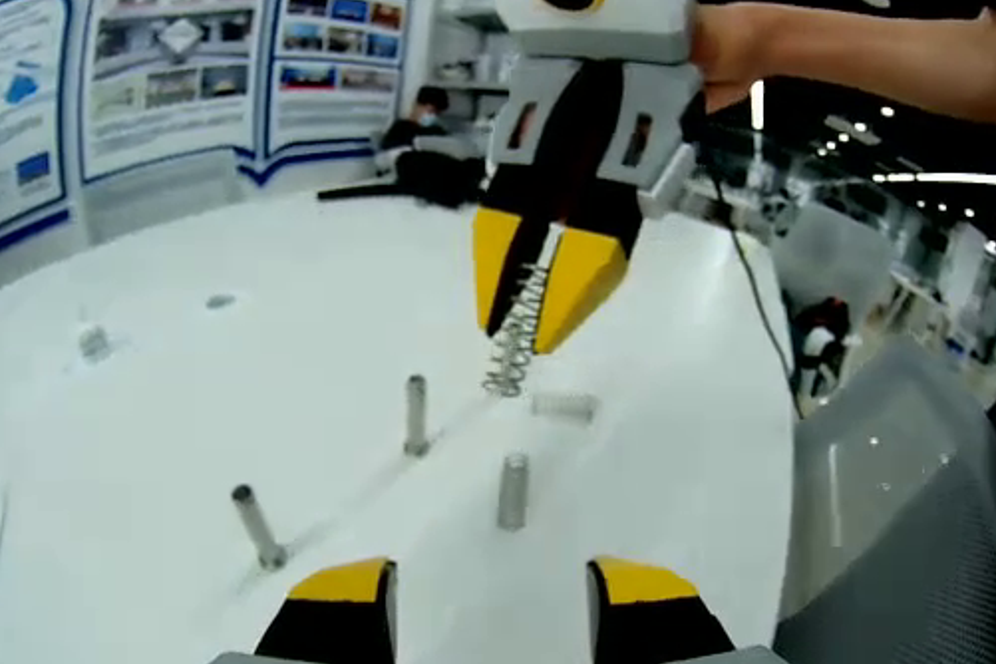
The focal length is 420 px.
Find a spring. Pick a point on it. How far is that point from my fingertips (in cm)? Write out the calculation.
Where the fingertips would meet: pixel (496, 562), depth ≈ 11.6 cm
Spring: pixel (513, 340), depth ≈ 15.3 cm
Forward = object depth - fingertip depth = 15.3 - 11.6 = 3.7 cm
Right of the fingertips ≈ 0.7 cm
Down from the fingertips ≈ -6.7 cm
Straight-line distance = √(forward² + right² + down²) = √(3.7² + 0.7² + (-6.7)²) = 7.7 cm
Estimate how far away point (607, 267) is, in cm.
13.6
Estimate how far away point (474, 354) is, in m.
0.392
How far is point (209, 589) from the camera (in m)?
0.164
